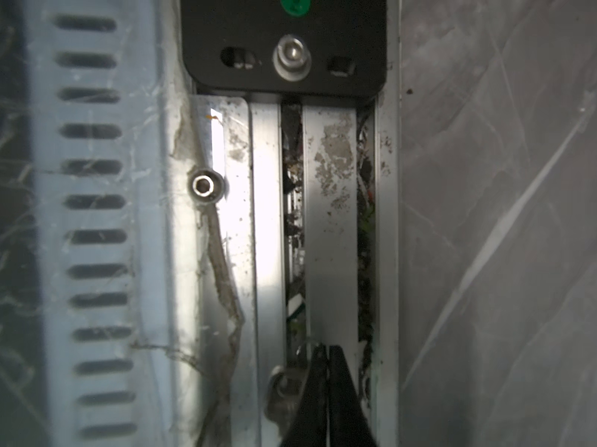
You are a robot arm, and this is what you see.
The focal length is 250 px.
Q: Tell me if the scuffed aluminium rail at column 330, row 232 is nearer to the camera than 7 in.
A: Yes.
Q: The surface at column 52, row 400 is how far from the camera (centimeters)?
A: 9.6 cm.
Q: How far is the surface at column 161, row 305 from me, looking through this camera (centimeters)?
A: 9.6 cm.
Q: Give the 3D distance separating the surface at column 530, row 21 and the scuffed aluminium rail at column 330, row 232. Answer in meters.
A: 0.129 m.
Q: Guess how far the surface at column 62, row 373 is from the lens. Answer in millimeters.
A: 95 mm.
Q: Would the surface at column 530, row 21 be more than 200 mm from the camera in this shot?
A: No.
